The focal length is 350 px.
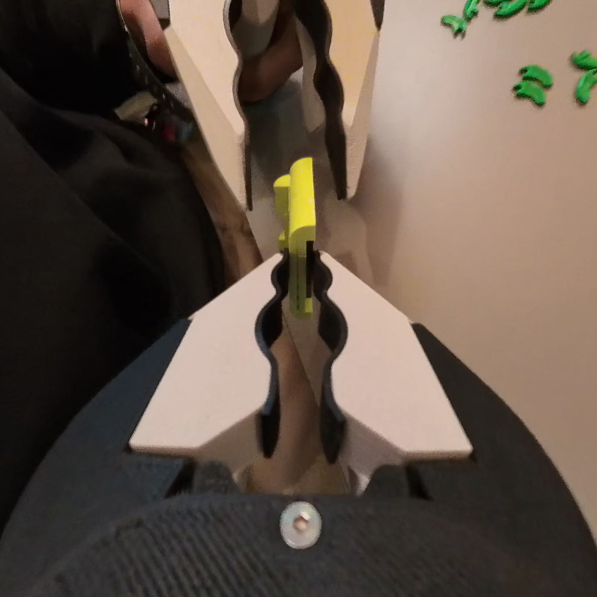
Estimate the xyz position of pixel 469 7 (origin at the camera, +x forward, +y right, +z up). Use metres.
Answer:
(0.201, 0.104, 0.177)

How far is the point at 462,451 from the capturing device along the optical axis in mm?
64

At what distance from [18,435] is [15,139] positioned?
141 millimetres

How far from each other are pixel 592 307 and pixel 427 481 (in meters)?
0.162

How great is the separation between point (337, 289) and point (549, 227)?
0.461 feet

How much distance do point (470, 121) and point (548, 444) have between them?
175mm

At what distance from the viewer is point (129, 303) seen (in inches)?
7.75

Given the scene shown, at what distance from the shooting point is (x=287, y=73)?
0.645 feet

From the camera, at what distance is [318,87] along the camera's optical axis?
0.444ft

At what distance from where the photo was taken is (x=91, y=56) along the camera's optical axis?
243 millimetres

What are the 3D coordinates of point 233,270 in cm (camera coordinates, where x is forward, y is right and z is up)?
(26.1, -4.8, 2.3)

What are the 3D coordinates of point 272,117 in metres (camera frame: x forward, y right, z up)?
(0.239, -0.018, 0.129)

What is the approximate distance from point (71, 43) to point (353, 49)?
232 millimetres

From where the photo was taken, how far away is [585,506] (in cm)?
15.7

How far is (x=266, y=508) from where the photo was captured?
53 mm

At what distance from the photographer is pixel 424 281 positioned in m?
0.192

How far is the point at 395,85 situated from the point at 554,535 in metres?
0.235

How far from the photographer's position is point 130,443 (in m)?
0.066
